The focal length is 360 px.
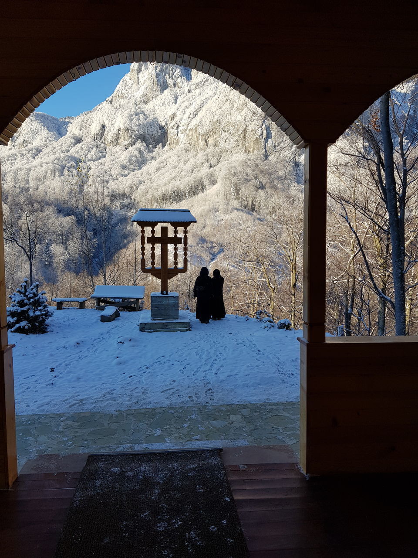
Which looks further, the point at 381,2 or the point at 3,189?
the point at 3,189

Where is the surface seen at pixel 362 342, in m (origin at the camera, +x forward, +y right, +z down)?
(2.38, 1.01, 0.42)

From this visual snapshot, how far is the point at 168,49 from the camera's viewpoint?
2.19 m

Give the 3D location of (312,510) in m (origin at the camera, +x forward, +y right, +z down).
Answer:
(2.05, 0.58, 1.30)

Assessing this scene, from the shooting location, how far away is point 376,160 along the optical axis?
26.8ft

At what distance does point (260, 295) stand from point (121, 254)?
37.6ft

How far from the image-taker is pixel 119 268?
2489cm

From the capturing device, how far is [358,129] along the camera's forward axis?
696 centimetres

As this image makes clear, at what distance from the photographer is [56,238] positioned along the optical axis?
88.6 ft

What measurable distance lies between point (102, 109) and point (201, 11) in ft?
179

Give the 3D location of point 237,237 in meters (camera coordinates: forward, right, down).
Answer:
(22.66, 1.80, -2.59)

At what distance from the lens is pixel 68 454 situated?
275 cm

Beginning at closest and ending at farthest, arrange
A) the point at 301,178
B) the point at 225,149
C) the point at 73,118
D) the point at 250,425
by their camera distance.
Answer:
the point at 250,425, the point at 301,178, the point at 225,149, the point at 73,118

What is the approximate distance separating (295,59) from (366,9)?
52cm

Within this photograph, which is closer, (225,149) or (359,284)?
(359,284)

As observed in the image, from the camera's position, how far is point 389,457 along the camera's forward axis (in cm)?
241

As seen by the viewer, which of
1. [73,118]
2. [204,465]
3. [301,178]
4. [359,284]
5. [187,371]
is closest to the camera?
[204,465]

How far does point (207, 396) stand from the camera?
16.0 ft

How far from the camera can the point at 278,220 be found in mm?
19297

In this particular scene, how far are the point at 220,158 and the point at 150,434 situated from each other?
38.8 metres

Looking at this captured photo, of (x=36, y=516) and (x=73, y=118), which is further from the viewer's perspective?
(x=73, y=118)

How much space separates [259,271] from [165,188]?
21750mm

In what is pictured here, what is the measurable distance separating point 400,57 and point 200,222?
30835mm
